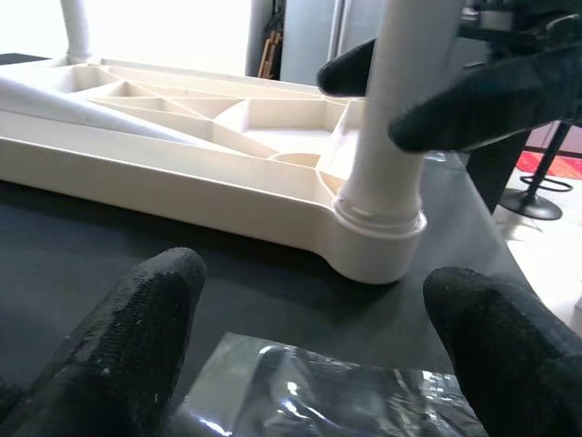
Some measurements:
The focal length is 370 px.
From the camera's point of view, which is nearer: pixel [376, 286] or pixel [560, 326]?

Pixel [560, 326].

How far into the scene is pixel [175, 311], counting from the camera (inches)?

3 inches.

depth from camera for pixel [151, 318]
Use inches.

3 inches.

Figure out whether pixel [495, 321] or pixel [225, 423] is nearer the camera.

Pixel [495, 321].

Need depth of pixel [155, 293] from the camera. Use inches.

3 inches.

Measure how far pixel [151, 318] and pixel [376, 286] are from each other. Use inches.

7 inches.

